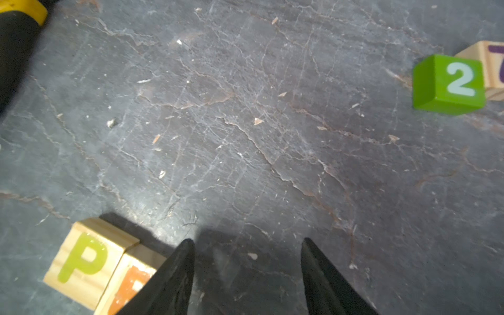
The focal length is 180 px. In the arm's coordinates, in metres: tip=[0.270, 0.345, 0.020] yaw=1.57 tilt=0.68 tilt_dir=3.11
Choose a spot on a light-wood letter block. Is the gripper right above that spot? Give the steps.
Light-wood letter block: at (140, 261)
Spot straight below the gripper: (248, 248)
Error right in the picture: about -0.056 m
Error up in the picture: about -0.003 m
Picture right, in the arm's axes = (cos(yaw), sin(yaw)) = (cos(1.57), sin(1.57)) = (0.001, 1.000)
Picture up, in the arm's axes = (-sin(yaw), cos(yaw)) = (-1.000, 0.001)
Move = error right * picture right + error up * picture up = -0.056 * (0.001, 1.000) + (-0.003) * (-1.000, 0.001) = (0.003, -0.056) m
New position = tip + move = (0.270, 0.345) + (0.003, -0.056) = (0.273, 0.289) m
Distance to move = sqrt(0.003^2 + (-0.056)^2) = 0.056 m
Lined up (within 0.02 m)? 0.056 >= 0.02, so no
